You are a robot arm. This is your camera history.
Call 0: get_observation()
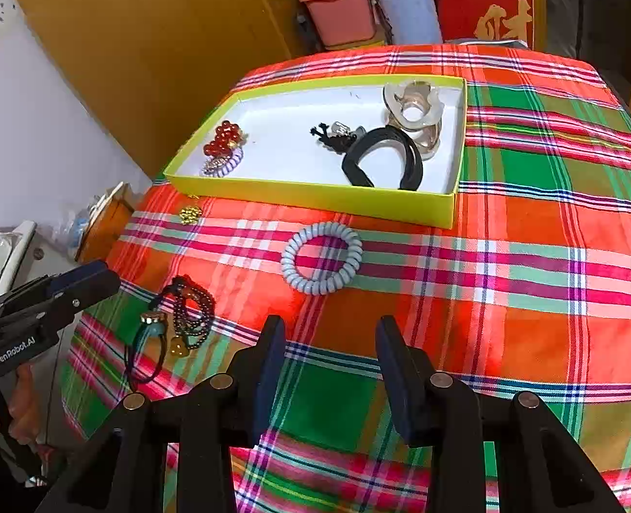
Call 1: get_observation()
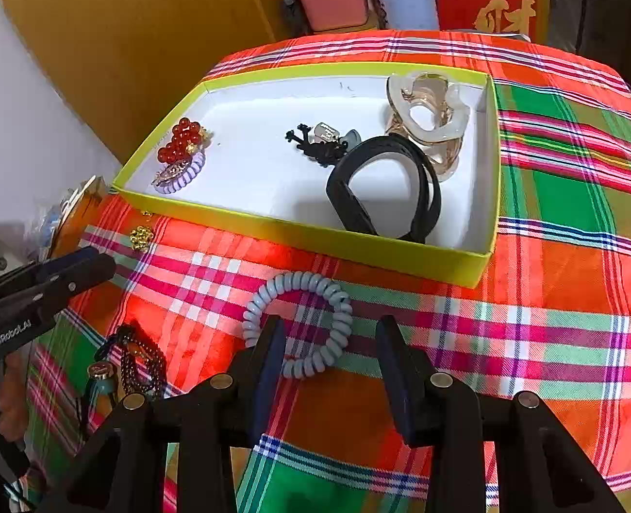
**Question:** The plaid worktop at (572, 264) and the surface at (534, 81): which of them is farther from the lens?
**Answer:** The surface at (534, 81) is further away.

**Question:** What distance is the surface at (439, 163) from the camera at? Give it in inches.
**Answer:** Its depth is about 6.0 inches.

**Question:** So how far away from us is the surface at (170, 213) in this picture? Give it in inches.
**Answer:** The camera is 7.8 inches from the surface at (170, 213).

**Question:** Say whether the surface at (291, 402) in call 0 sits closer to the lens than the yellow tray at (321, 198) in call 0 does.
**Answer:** Yes.

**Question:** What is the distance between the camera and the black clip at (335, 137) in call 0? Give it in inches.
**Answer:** That's 9.2 inches.

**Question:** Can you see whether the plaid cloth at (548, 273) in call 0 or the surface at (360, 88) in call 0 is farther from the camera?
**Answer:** The surface at (360, 88) in call 0.

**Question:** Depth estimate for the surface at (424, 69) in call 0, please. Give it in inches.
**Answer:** Its depth is about 11.4 inches.

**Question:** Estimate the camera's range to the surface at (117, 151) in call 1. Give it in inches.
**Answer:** I'd estimate 37.2 inches.

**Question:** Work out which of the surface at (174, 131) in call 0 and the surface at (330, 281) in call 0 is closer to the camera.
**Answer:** Closer: the surface at (330, 281) in call 0

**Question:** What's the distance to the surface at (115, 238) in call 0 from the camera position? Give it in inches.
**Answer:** Somewhere near 30.6 inches.

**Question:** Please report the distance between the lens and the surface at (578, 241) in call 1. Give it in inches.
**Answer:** 4.6 inches from the camera.

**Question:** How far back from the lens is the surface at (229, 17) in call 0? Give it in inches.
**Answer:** The surface at (229, 17) in call 0 sits about 21.8 inches away.

